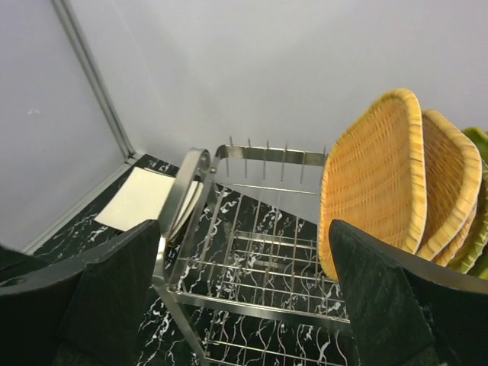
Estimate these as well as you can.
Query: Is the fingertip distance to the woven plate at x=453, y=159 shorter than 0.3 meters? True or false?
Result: True.
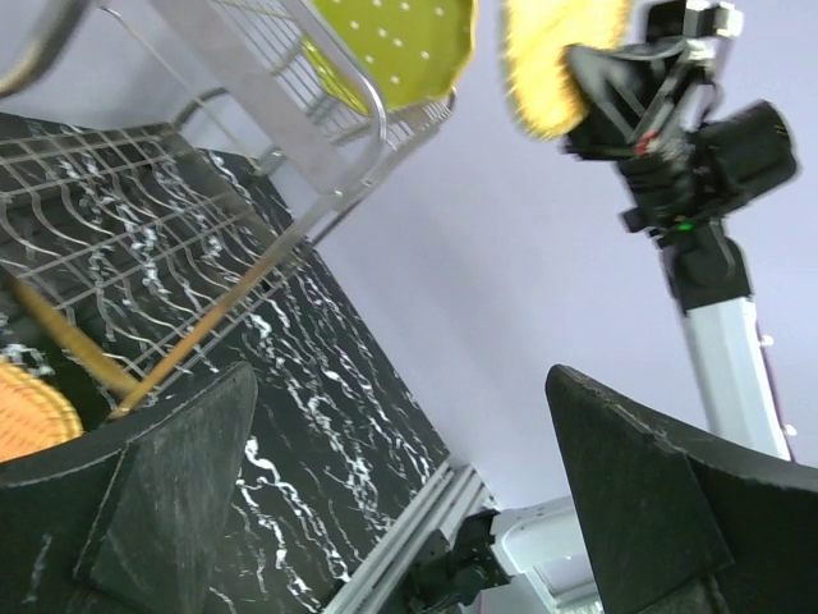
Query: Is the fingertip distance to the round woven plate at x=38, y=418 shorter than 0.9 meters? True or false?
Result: True.
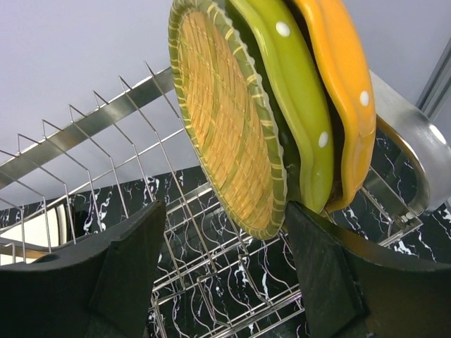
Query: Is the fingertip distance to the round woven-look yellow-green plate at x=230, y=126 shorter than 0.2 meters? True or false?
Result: True.
